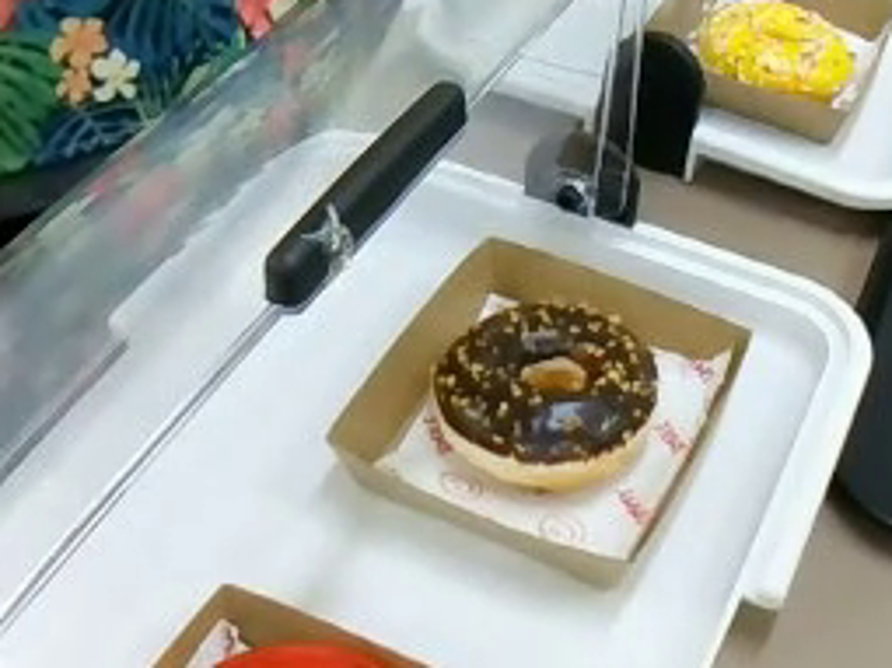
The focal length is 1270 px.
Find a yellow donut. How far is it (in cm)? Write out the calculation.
Position in the image: (767, 43)
Edges: (702, 28), (855, 66)
Size in the image = √((855 - 702)² + (66 - 28)²) = 158 px
True size ≈ 9.3 cm
Distance = focal length × true size / size in the image = 1270 × 9.3 / 158 = 74.8 cm
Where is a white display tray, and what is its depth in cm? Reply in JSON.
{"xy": [883, 162], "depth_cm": 69.7}
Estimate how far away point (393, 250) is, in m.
0.611
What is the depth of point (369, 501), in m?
0.502
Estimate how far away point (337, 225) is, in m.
0.312
